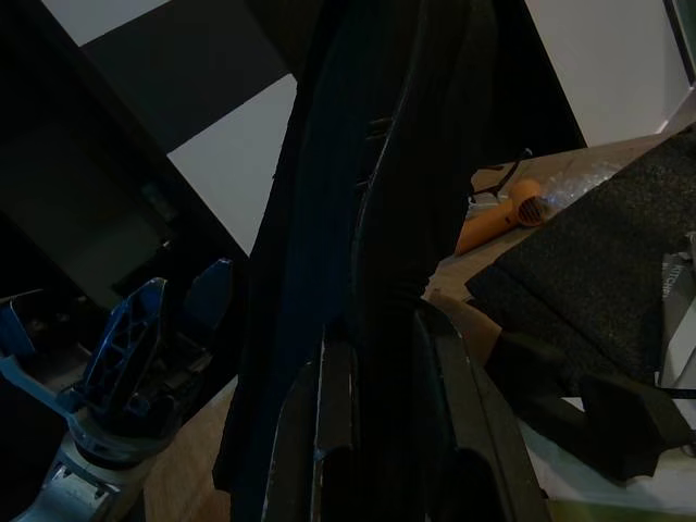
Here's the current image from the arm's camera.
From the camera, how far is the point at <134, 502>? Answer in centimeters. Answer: about 28 cm
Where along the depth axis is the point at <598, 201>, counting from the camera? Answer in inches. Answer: about 11 in
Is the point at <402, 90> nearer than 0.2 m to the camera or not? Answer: yes
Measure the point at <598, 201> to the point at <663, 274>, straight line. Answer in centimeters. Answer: about 7 cm
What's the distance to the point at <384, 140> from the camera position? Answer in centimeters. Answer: about 9 cm
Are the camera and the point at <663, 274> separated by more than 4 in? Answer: yes
